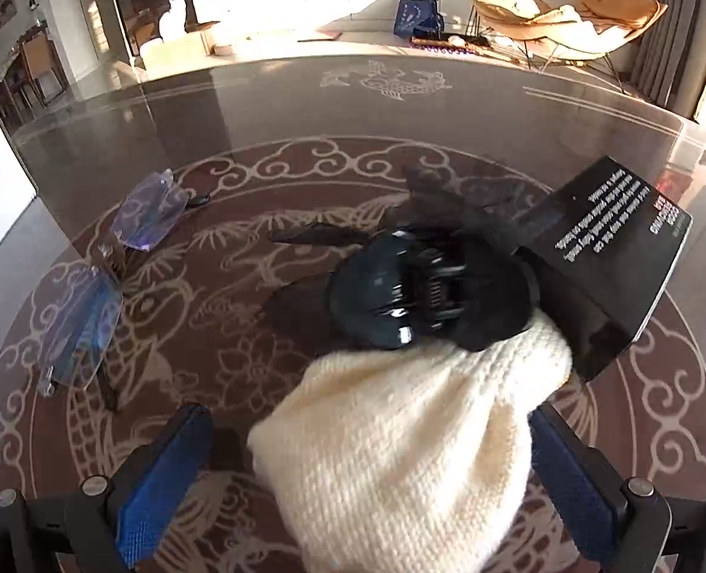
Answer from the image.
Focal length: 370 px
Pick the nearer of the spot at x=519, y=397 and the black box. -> the spot at x=519, y=397
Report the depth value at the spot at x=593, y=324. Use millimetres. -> 103 millimeters
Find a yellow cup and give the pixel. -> not in the image
